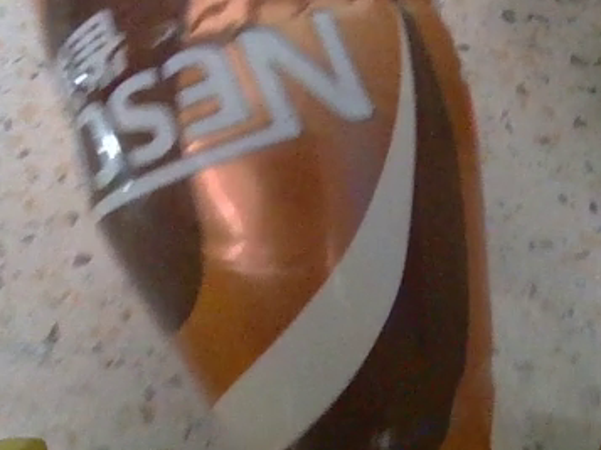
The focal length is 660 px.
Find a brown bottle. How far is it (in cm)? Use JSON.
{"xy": [251, 51], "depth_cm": 7.1}
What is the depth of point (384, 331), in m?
0.074
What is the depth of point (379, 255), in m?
0.072
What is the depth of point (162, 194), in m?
0.074
